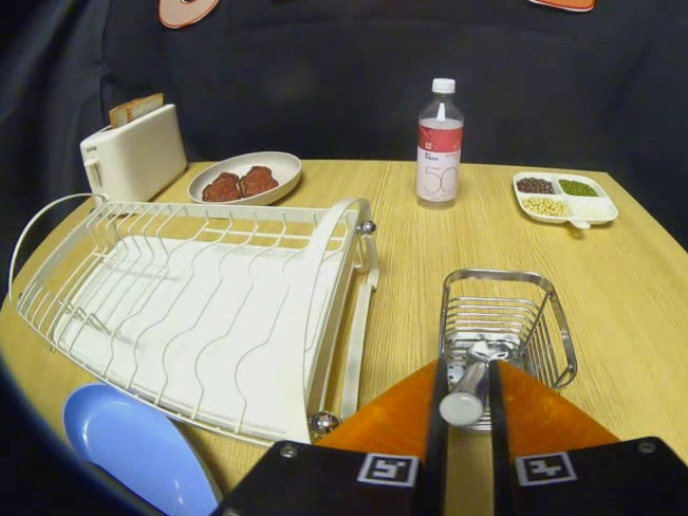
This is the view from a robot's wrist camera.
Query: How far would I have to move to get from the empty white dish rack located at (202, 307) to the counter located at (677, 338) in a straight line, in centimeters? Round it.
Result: That's roughly 46 cm.
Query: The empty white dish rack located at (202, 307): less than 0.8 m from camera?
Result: Yes.
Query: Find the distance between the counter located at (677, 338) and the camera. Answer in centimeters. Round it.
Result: The camera is 20 cm from the counter located at (677, 338).
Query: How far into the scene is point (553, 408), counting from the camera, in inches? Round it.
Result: Its depth is about 4 in.
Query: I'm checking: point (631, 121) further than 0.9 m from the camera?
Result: No.
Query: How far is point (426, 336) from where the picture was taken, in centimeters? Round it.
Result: Roughly 28 cm from the viewpoint.
